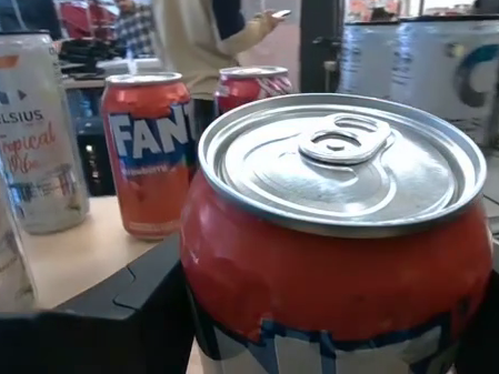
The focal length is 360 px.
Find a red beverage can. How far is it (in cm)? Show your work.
Position in the image: (249, 84)
Edges: (216, 93), (286, 72)
Size in pixels = sqrt((286 - 216)^2 + (93 - 72)^2) = 73 px
Real size ≈ 5.6 cm
Depth = focal length * real size / size in pixels = 360 * 5.6 / 73 = 27.6 cm
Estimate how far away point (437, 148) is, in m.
0.082
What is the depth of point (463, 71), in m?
0.188
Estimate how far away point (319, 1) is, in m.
4.495
